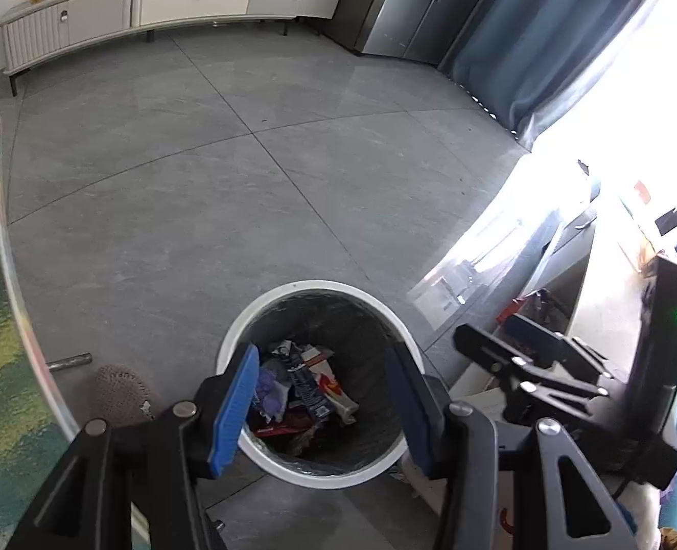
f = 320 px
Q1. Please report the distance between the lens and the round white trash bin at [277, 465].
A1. I'd say 269 mm.

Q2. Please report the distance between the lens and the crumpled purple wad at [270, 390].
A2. I'd say 432 mm.

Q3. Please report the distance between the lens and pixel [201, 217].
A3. I'd say 680 mm.

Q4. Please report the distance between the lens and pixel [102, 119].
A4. I'd say 715 mm.

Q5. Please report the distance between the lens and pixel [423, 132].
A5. I'd say 1264 mm.

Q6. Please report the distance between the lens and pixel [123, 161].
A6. I'd say 675 mm.

